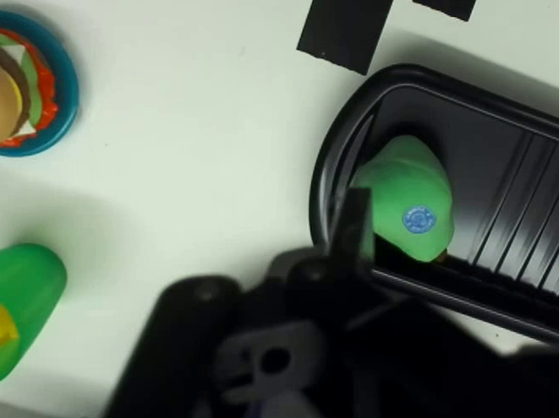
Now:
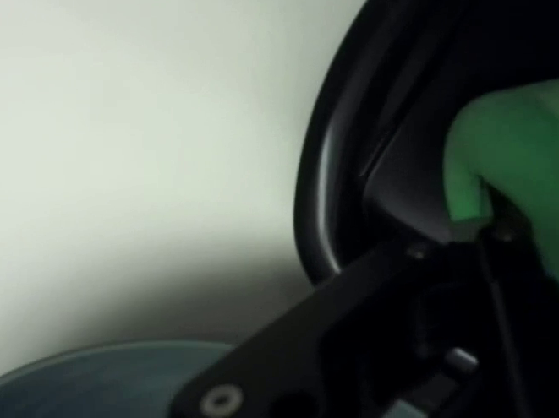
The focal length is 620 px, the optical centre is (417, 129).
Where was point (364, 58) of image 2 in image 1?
[328, 162]
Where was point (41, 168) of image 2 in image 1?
[186, 226]
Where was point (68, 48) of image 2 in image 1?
[190, 170]
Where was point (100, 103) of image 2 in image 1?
[209, 192]
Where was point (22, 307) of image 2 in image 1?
hidden
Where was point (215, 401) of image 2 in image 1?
on the gripper
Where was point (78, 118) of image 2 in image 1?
[200, 201]
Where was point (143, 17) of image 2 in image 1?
[223, 150]
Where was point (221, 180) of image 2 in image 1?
[272, 217]
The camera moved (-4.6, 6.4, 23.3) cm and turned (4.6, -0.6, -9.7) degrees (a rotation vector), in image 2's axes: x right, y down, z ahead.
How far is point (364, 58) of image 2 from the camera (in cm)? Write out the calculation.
Match in image 1: (328, 162)
Lens distortion: small
Corrected for the turn = (328, 162) rotated by (-4.6, 0.6, 9.7) degrees = (326, 197)
Parallax in y = 197 − 58 = 139 px
Pixels from centre = 197 − 129 = 68 px
Depth = (focal length × move down − pixels from centre × move ahead) / parallax = (620 × 6.4 − 68 × 23.3) / 139 = (3968 − 1584.4) / 139 = 2383.6 / 139 = 17.1 cm
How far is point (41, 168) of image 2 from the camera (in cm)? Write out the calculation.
Match in image 1: (186, 226)
Lens distortion: small
Corrected for the turn = (186, 226) rotated by (-4.6, 0.6, 9.7) degrees = (173, 237)
Parallax in x = 173 − 41 = 132 px
Pixels from centre = 173 − 417 = -244 px
Depth = (focal length × move right − pixels from centre × move ahead) / parallax = (620 × (-4.6) − (-244) × 23.3) / 132 = (-2852 − (-5685.2)) / 132 = 2833.2 / 132 = 21.5 cm
